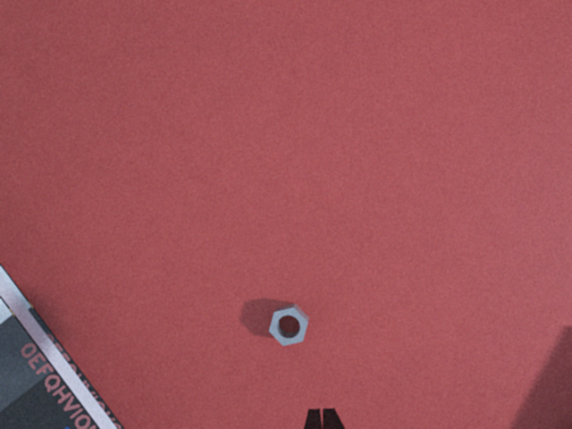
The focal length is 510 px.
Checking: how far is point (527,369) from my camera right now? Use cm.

18.4cm

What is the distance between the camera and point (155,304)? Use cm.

19.8cm

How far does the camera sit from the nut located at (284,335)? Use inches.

7.4in

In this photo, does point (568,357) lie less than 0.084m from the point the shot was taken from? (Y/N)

N

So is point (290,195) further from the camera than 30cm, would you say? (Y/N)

N

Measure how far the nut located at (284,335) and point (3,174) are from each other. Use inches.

5.0in

